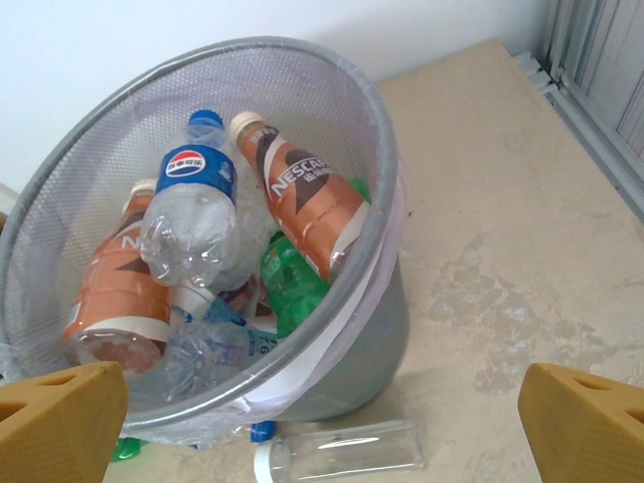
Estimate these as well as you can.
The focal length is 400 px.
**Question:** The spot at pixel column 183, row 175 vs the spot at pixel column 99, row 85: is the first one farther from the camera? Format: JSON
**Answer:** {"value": false}

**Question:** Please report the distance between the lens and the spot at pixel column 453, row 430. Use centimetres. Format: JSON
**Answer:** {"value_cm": 37.6}

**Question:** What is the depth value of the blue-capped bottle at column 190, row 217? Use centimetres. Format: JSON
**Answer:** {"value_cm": 23.6}

